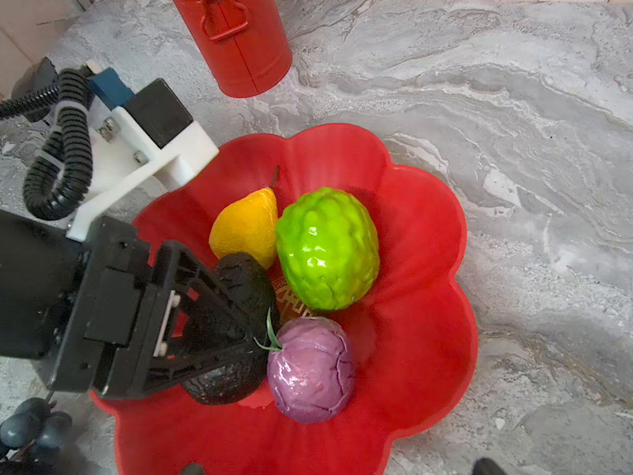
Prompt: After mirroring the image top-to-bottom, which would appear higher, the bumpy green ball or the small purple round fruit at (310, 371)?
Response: The small purple round fruit

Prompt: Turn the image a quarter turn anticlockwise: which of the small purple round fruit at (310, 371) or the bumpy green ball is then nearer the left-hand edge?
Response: The bumpy green ball

